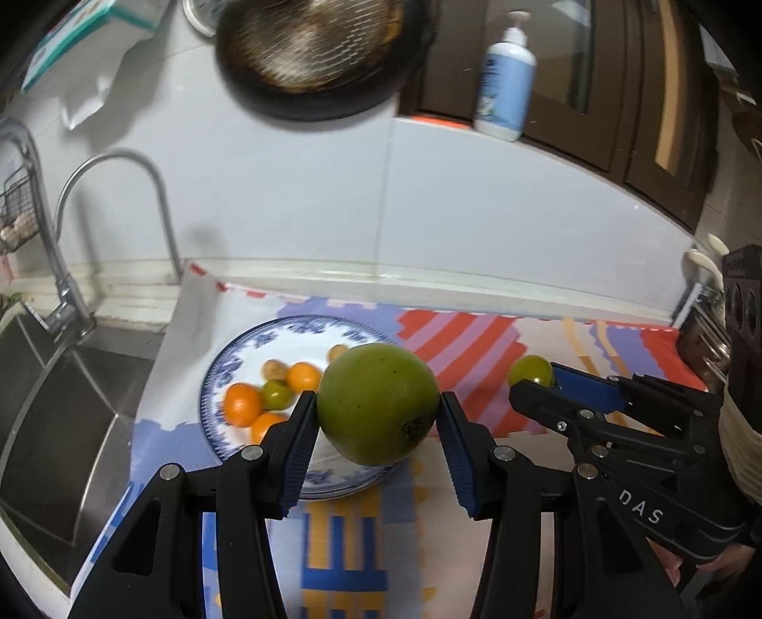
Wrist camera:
Question: Please estimate how far the blue-patterned white plate at pixel x=297, y=338 lies from the large green fruit at pixel x=376, y=396.
A. 397 mm
B. 250 mm
C. 157 mm
D. 632 mm
Answer: B

Question: Need depth of the large green fruit at pixel x=376, y=396 from the camera.
A. 96 mm
B. 399 mm
C. 248 mm
D. 154 mm
Answer: A

Question: Can I get the width of the large green fruit at pixel x=376, y=396?
A. 91 mm
B. 184 mm
C. 45 mm
Answer: C

